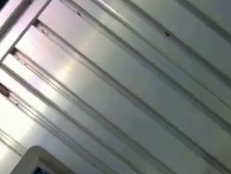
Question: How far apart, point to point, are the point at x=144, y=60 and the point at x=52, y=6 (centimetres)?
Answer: around 11.8 centimetres

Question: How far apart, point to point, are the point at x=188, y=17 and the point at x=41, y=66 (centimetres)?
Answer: around 17.2 centimetres

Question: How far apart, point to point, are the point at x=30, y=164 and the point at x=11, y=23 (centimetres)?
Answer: around 15.8 centimetres

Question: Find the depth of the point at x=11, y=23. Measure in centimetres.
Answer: around 35.1 centimetres

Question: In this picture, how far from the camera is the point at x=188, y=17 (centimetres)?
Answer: around 38.2 centimetres

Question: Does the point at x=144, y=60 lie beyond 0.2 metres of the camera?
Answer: yes

